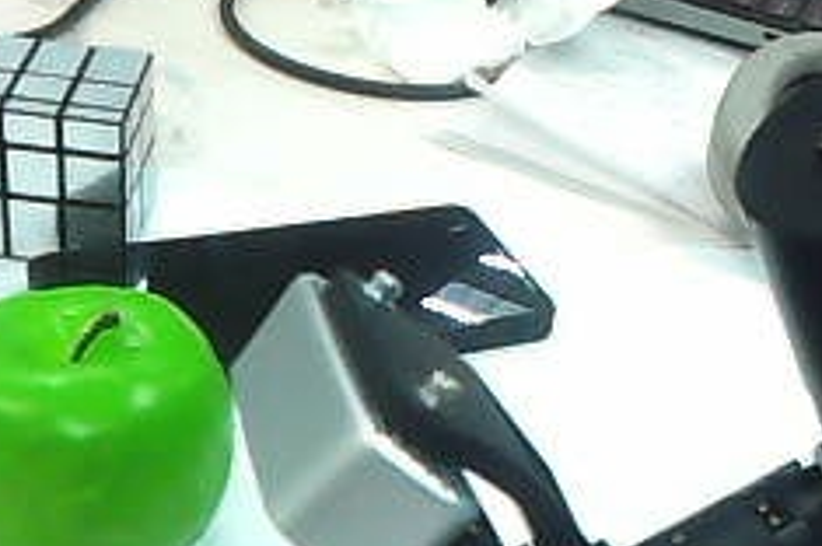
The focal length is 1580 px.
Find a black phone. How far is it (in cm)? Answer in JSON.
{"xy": [466, 288], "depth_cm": 55.3}
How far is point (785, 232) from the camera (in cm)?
25.3
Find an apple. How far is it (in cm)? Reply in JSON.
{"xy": [71, 404], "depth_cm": 38.2}
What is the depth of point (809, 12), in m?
0.767
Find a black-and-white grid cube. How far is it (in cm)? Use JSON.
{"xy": [47, 117], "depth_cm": 52.1}
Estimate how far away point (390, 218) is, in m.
0.583
